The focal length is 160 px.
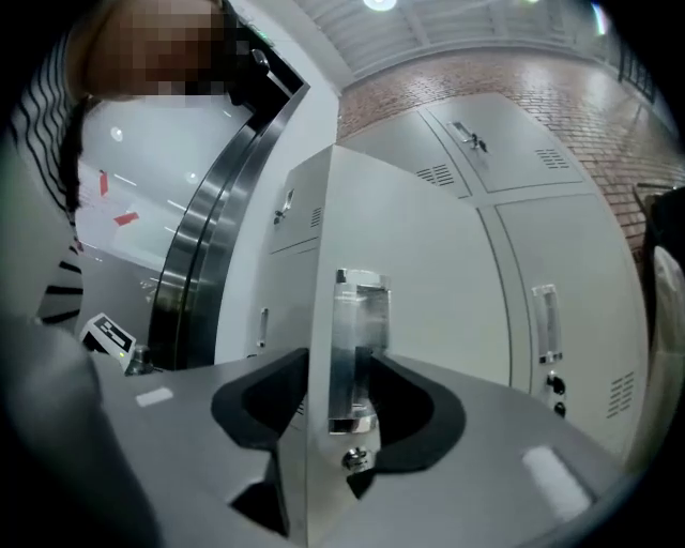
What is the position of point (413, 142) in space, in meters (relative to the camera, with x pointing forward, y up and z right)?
(0.338, 0.338, 0.185)

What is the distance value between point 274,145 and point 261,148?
105mm

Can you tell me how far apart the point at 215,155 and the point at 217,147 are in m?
0.06

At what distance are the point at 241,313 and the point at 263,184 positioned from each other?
0.50m

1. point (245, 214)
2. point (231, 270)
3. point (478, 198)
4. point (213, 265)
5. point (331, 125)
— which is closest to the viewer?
point (478, 198)

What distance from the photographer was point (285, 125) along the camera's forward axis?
70.2cm

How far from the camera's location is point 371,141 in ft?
1.40

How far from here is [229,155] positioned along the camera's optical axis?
2.023 ft

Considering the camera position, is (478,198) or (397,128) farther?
(397,128)

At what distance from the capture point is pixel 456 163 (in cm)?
26.1

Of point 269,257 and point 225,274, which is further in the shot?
point 269,257

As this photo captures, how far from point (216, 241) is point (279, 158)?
1.797ft

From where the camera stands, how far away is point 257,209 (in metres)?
0.54

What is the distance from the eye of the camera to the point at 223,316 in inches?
15.12

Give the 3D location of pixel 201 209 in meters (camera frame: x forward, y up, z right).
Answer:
(0.508, 0.254, -0.575)

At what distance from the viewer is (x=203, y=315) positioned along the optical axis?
33.0cm

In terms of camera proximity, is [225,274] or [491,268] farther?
[225,274]

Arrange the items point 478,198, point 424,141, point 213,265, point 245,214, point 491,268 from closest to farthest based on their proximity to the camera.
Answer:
point 491,268, point 478,198, point 424,141, point 213,265, point 245,214

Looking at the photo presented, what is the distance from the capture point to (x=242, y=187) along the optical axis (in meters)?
0.47

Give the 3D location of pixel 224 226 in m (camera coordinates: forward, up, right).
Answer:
(0.413, 0.136, -0.358)

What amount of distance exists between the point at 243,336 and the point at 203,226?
461 millimetres

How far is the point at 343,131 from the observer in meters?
1.36

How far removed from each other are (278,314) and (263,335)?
0.08 metres
